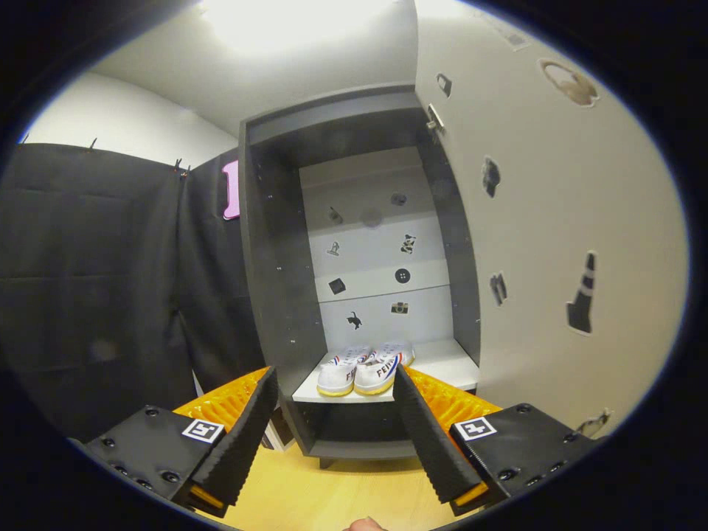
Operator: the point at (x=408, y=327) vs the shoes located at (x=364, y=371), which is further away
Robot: point at (x=408, y=327)
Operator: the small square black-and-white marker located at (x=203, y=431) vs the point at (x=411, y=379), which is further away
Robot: point at (x=411, y=379)
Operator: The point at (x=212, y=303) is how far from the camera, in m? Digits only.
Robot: 0.835
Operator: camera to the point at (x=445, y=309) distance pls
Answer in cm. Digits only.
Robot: 58.1
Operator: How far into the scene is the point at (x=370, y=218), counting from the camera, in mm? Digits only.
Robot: 625
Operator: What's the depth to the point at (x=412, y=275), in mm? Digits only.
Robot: 601
